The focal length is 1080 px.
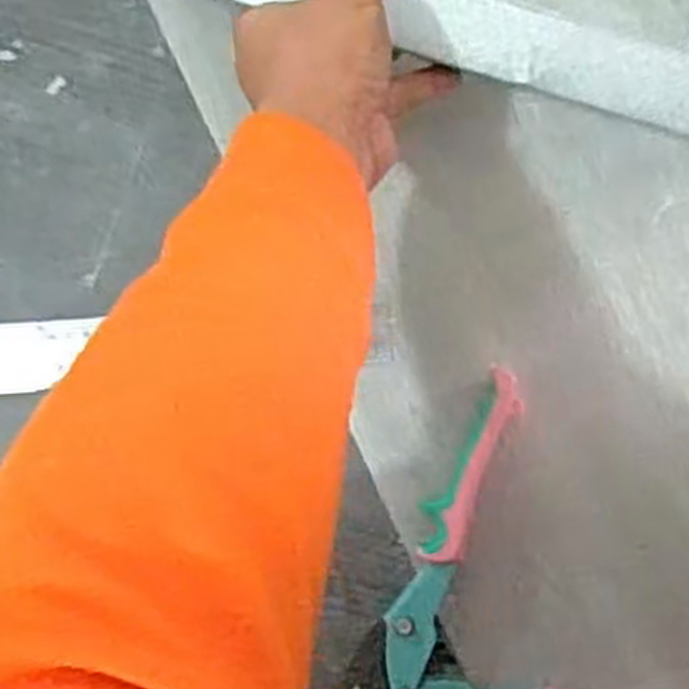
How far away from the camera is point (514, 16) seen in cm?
50.4

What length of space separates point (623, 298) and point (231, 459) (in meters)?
0.342

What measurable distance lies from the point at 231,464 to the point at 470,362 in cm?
31.2

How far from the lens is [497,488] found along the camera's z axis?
56.3cm

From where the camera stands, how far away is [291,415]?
0.969 feet

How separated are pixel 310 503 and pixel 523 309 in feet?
1.008

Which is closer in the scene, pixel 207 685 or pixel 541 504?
pixel 207 685

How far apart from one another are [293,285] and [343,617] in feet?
0.929

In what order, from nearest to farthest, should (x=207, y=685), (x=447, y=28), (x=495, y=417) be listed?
(x=207, y=685)
(x=447, y=28)
(x=495, y=417)

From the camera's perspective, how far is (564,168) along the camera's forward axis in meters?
0.563

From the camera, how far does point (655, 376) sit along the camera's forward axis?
1.829 ft

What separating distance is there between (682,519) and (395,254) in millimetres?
205

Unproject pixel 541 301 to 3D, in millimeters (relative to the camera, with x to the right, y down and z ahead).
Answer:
(105, -22, 564)

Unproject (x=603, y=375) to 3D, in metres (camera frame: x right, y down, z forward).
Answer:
(0.137, 0.017, 0.561)

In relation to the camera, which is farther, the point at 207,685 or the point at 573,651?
the point at 573,651

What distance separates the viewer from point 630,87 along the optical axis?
0.517 m

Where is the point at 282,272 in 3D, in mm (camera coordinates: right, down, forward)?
(-18, -22, 330)

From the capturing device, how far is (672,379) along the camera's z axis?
55.6 centimetres

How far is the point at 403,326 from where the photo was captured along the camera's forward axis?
0.570 metres

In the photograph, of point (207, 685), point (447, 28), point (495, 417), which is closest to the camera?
point (207, 685)

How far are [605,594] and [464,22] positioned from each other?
0.297 metres

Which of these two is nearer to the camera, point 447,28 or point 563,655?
point 447,28

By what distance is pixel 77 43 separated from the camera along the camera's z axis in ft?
1.925
